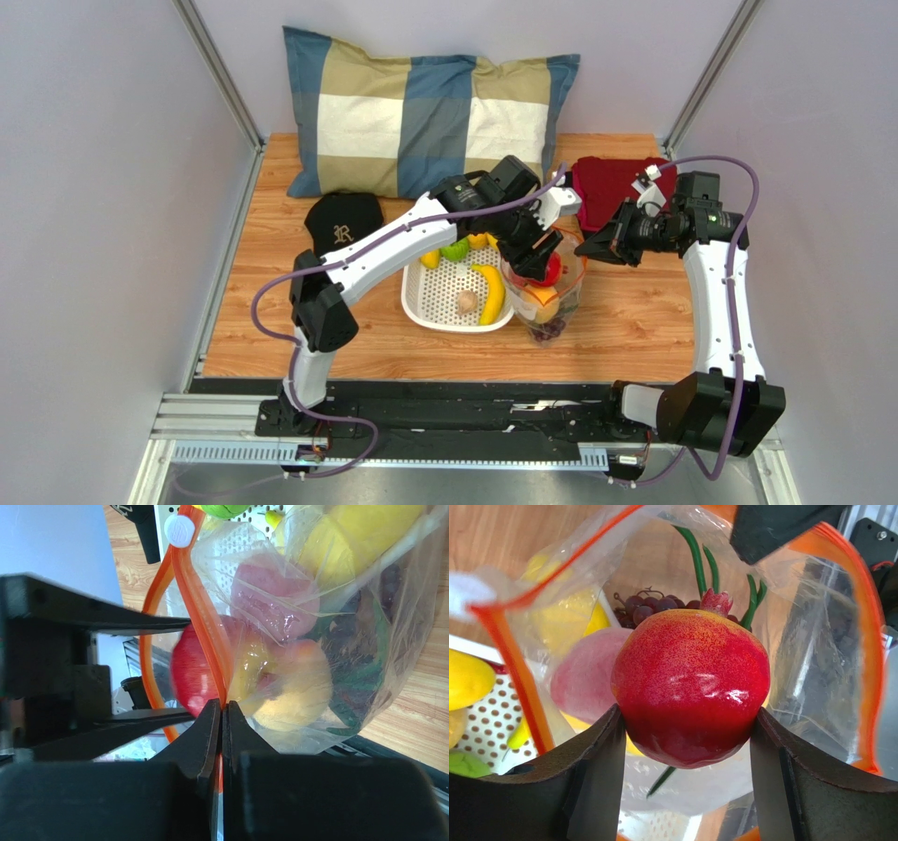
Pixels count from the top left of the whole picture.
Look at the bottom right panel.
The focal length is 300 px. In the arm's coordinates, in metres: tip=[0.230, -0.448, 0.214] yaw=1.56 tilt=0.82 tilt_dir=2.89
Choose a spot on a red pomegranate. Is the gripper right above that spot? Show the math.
Red pomegranate: pixel (691, 683)
Going straight down, the gripper lands at: (691, 714)
Offset right in the picture: about -0.008 m
Offset up in the picture: about 0.019 m
Picture right, in the arm's axes = (cos(yaw), sin(yaw)) = (cos(1.56), sin(1.56)) = (0.011, 1.000)
Picture up, in the arm's axes = (-sin(yaw), cos(yaw)) = (-1.000, 0.011)
Move = offset right * picture right + offset up * picture up = -0.008 * (0.011, 1.000) + 0.019 * (-1.000, 0.011) = (-0.019, -0.008) m
New position = tip + move = (0.230, -0.448) + (-0.019, -0.008) = (0.211, -0.456) m
Distance to move = sqrt((-0.019)^2 + (-0.008)^2) = 0.021 m
Lined up (within 0.02 m)? 0.021 >= 0.02, so no
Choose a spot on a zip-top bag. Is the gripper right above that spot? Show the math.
Zip-top bag: pixel (810, 645)
Going straight down, the gripper lands at: (691, 714)
Offset right in the picture: about 0.210 m
Offset up in the picture: about 0.038 m
Picture right, in the arm's axes = (cos(yaw), sin(yaw)) = (cos(1.56), sin(1.56)) = (0.011, 1.000)
Picture up, in the arm's axes = (-sin(yaw), cos(yaw)) = (-1.000, 0.011)
Move = offset right * picture right + offset up * picture up = 0.210 * (0.011, 1.000) + 0.038 * (-1.000, 0.011) = (-0.036, 0.210) m
New position = tip + move = (0.230, -0.448) + (-0.036, 0.210) = (0.194, -0.238) m
Distance to move = sqrt((-0.036)^2 + 0.210^2) = 0.213 m
Lined up (within 0.02 m)? 0.213 >= 0.02, so no
